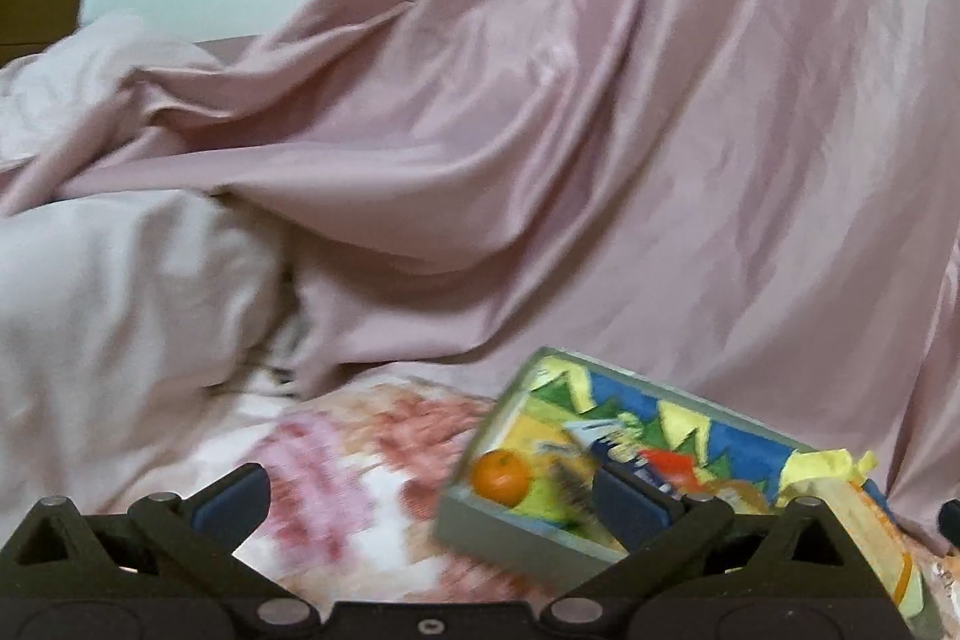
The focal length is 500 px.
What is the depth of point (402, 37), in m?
0.412
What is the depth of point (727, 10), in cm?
39.2
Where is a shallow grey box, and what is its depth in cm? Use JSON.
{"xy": [513, 538], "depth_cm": 22.5}
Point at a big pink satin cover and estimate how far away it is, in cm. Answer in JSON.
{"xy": [559, 121], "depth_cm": 39.8}
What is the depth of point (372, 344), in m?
0.418
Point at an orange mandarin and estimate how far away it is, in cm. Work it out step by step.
Position in the image: (498, 475)
Opposite edges: (474, 463), (529, 488)
Size in pixels = sqrt((529 - 474)^2 + (488 - 463)^2) = 60 px
Actual size: about 3.5 cm
Depth = focal length * actual size / size in pixels = 500 * 3.5 / 60 = 29.2 cm
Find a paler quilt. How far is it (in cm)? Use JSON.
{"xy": [59, 322], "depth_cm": 20.7}
